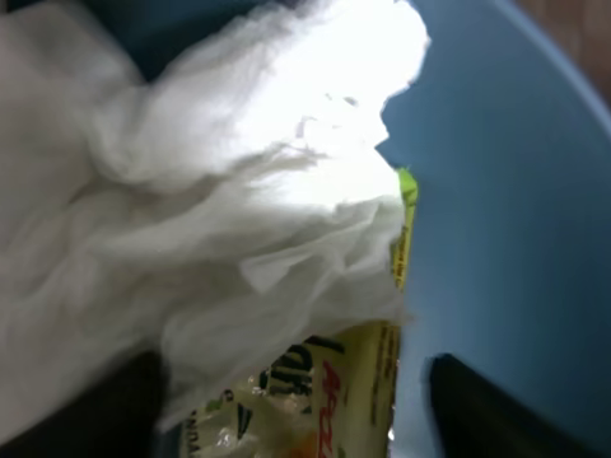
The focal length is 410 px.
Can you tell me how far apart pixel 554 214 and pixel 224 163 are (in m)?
0.062

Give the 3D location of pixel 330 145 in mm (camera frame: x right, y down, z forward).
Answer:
(5, -16, 79)

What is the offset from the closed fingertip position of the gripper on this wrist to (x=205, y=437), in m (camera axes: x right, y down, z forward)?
(-0.020, 0.016, 0.002)

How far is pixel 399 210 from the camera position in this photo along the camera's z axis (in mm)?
83

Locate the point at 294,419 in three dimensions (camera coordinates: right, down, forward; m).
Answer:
(-0.003, 0.046, 0.100)

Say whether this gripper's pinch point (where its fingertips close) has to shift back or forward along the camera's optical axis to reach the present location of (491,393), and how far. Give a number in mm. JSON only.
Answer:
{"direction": "back", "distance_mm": 23}

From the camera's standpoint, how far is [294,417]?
0.100 meters

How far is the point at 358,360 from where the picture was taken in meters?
0.092

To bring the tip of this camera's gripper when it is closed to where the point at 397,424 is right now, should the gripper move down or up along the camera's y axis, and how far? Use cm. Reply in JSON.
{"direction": "down", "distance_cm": 1.9}

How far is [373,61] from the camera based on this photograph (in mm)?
75

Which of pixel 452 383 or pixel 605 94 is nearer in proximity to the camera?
pixel 452 383

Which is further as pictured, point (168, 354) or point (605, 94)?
point (605, 94)

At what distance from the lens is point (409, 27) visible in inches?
2.82

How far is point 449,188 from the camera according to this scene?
9.0 cm

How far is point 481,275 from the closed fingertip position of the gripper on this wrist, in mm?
50

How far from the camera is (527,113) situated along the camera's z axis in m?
0.072

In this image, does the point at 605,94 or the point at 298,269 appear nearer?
the point at 298,269

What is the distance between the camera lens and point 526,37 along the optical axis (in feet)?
0.216

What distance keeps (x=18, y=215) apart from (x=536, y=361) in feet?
0.384

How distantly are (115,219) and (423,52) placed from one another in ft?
0.218

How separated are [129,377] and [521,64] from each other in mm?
89

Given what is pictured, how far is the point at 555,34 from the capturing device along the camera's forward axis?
124mm

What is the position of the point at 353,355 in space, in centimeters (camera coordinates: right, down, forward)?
(1.1, 2.8, 9.2)

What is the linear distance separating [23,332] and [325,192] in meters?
0.068

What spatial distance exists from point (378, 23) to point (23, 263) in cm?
8.5
